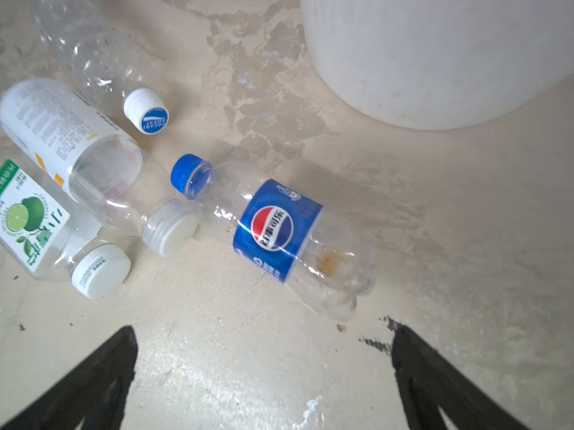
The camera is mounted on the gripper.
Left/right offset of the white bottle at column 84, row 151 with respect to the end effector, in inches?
5.4 left
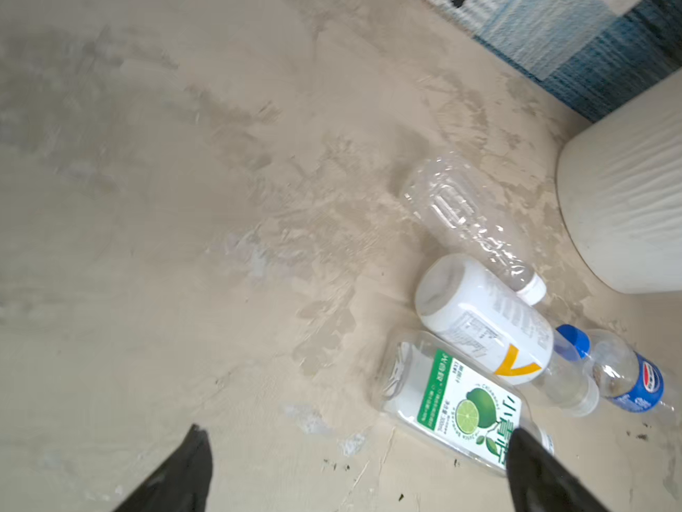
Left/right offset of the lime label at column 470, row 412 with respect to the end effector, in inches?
3.3 right
